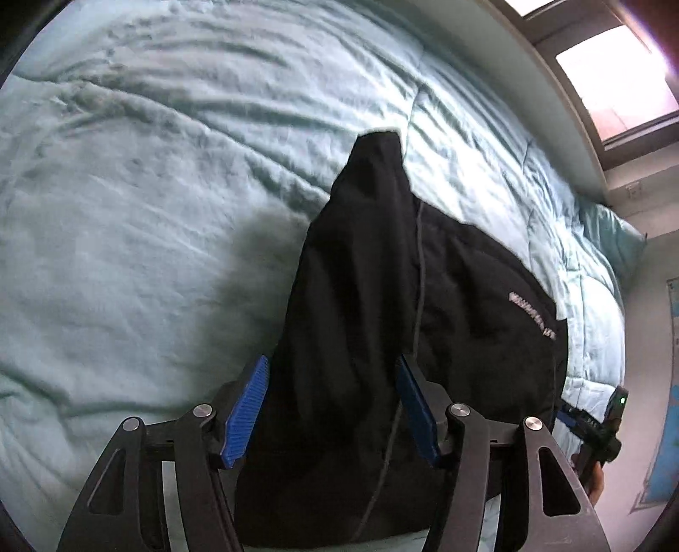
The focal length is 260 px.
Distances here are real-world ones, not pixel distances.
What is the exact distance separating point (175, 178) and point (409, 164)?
259 mm

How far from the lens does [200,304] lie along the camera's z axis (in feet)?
0.535

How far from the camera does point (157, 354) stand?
142 millimetres

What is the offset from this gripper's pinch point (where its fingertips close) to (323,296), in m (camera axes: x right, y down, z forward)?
(-0.007, -0.031, 0.008)

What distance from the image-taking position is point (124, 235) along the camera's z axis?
5.47 inches

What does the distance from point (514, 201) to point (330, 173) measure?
0.439m

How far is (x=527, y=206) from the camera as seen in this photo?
1.520 ft

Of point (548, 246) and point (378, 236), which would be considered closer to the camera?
point (378, 236)

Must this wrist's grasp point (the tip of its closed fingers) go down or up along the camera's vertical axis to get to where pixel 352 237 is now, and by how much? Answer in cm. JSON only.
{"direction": "up", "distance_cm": 6.2}

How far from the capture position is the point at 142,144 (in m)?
0.146

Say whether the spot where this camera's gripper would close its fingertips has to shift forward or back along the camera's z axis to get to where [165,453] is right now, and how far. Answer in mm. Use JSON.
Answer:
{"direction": "back", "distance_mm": 74}

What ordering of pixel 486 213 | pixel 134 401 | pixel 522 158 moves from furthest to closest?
pixel 522 158, pixel 486 213, pixel 134 401

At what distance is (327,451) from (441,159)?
1.240 feet

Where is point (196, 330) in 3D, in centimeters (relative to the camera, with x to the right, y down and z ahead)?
(-9.6, 2.9, 15.9)

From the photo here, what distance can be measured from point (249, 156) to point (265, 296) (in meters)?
0.117

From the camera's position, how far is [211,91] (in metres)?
0.167

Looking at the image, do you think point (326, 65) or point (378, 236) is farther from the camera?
point (326, 65)

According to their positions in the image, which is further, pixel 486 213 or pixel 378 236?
pixel 486 213

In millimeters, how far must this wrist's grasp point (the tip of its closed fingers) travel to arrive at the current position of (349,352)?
7

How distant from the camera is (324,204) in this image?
0.225 m

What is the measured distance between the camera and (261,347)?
7.13 inches

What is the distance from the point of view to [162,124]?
15.2 cm

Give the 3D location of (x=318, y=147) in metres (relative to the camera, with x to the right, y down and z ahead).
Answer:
(-0.018, -0.135, 0.225)

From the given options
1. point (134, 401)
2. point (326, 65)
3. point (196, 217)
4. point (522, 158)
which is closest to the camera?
point (134, 401)

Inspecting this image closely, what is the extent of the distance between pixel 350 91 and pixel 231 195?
19.4 centimetres

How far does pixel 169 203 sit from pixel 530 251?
23.62 inches

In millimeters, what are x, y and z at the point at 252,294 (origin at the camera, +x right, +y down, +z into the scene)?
(-61, 4, 183)
